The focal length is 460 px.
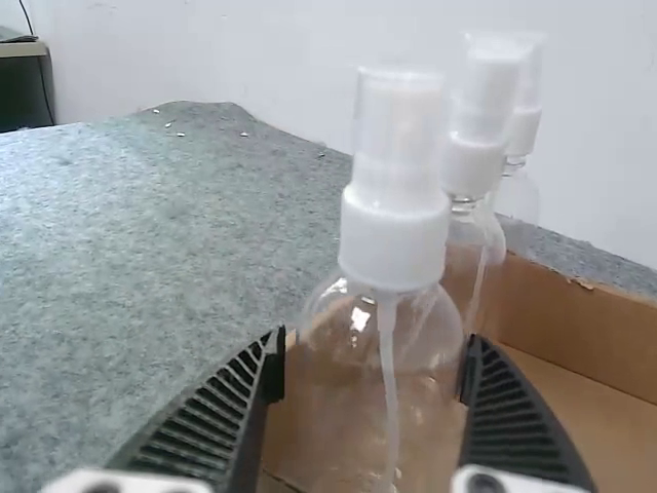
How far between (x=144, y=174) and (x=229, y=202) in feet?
0.32

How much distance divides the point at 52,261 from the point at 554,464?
12.79 inches

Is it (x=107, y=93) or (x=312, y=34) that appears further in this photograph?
(x=107, y=93)

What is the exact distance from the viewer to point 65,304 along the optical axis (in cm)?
27.9

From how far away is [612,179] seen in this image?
14.30 inches

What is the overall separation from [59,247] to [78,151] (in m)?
0.18

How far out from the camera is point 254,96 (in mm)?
589

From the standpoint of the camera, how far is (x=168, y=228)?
0.36m

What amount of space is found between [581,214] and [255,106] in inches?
15.65

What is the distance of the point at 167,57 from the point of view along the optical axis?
666 millimetres

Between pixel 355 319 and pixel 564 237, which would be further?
pixel 564 237

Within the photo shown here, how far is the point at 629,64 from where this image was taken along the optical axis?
32.8cm

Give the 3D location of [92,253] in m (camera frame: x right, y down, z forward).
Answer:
(-0.162, 0.006, 0.328)

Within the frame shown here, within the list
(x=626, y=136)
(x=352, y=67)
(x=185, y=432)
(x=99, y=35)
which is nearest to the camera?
(x=185, y=432)

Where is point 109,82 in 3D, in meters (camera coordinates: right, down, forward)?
(-0.366, -0.276, 0.795)

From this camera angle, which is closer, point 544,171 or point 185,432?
point 185,432

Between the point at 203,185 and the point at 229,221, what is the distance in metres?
0.07

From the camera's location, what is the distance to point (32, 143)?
48.1 centimetres

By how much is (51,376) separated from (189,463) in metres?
0.19

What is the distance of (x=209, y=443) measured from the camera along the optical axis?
8.6cm

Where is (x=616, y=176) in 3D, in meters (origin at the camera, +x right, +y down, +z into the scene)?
(0.226, -0.053, 0.361)

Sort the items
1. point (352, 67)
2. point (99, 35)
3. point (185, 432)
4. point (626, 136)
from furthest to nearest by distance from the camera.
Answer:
point (99, 35), point (352, 67), point (626, 136), point (185, 432)

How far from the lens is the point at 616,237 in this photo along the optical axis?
0.38 meters
